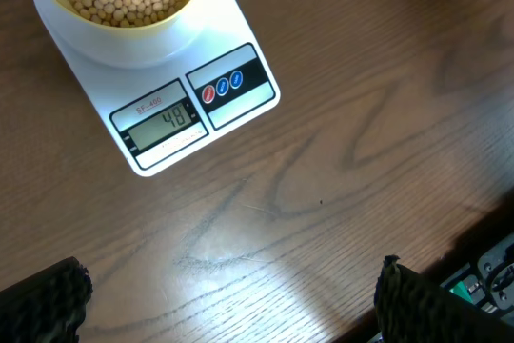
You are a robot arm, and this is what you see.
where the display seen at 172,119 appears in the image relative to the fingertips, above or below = above
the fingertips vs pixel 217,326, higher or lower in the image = higher
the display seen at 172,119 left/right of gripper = left
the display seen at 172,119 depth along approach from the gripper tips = 192mm
